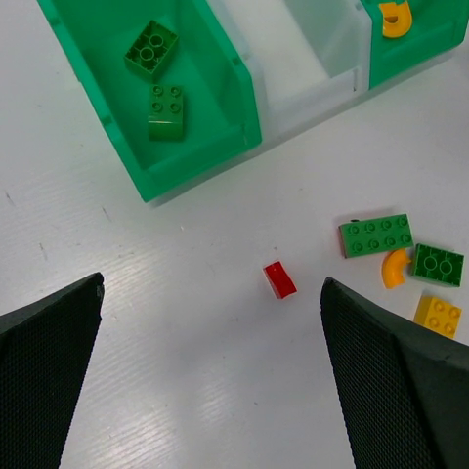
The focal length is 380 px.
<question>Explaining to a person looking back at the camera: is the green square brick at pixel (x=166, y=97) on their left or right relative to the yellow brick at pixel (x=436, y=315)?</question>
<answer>right</answer>
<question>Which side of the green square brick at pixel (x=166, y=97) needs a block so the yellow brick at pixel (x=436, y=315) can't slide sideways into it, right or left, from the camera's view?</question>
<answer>right</answer>
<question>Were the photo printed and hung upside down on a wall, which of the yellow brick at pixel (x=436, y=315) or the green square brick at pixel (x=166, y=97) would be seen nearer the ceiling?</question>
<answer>the yellow brick</answer>
